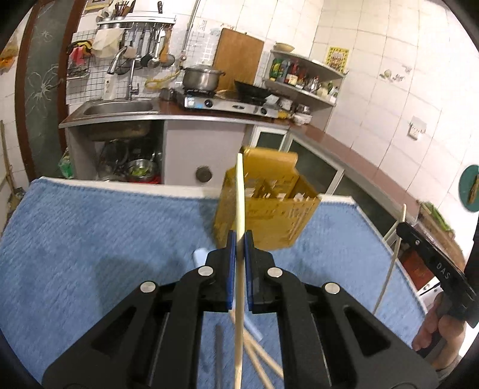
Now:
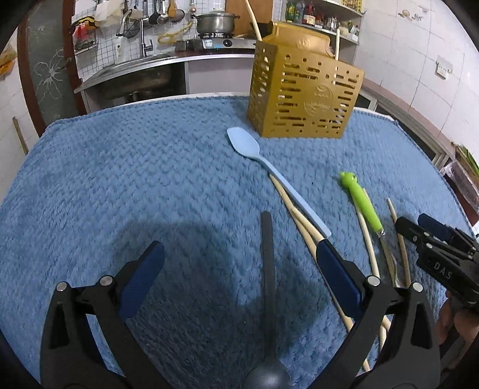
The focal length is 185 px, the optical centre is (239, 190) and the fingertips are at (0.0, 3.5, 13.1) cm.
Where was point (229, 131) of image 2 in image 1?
[194, 254]
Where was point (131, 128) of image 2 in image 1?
[115, 226]
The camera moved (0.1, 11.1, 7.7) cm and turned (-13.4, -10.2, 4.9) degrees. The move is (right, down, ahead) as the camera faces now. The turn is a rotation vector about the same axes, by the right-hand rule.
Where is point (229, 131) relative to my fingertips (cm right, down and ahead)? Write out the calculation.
Match in image 1: (194, 254)
Lens distortion: too large to triangulate
Estimated depth ~ 22.7 cm
Right of the camera ~ -1.3 cm
Down from the camera ~ -7.5 cm
Offset = (right, down, depth) - fingertips = (-1.3, -7.5, 22.7) - (0.0, 3.5, 13.1) = (-1.3, -11.0, 9.6) cm
Is that point where the fingertips would close? no
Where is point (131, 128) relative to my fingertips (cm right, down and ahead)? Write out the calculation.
Match in image 1: (115, 226)
Lens distortion: too large to triangulate
Estimated depth ~ 24.7 cm
Right of the camera ~ -17.1 cm
Down from the camera ~ -9.9 cm
Offset = (right, down, depth) - fingertips = (-17.1, -9.9, 24.7) - (0.0, 3.5, 13.1) = (-17.1, -13.4, 11.6) cm
Is that point where the fingertips would close? no
